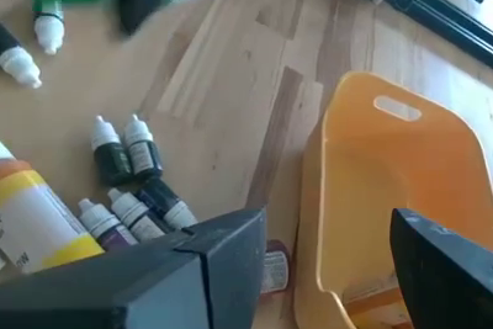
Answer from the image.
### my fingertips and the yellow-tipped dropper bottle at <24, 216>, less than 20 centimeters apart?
Yep.

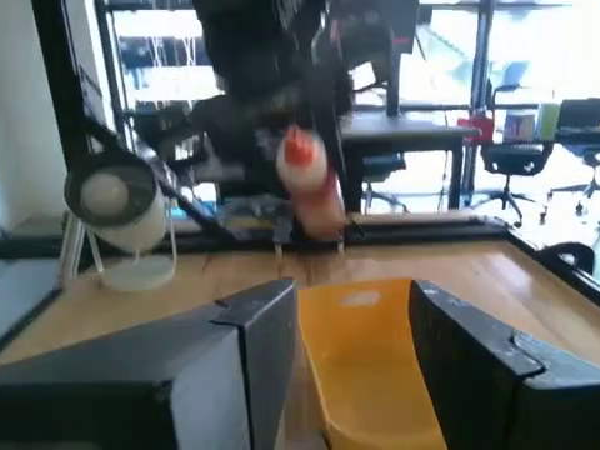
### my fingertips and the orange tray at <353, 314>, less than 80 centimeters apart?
Yep.

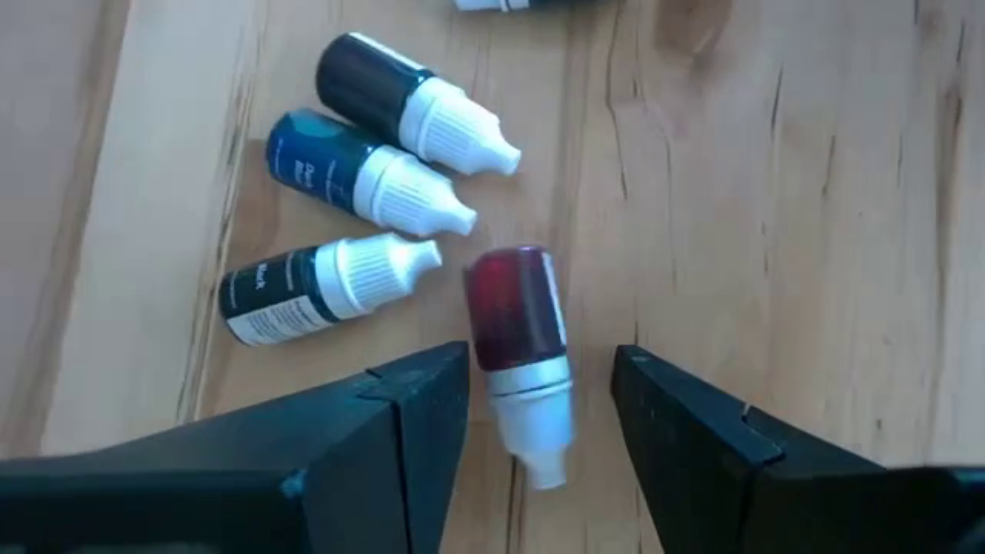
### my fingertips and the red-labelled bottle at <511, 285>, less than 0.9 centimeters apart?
Nope.

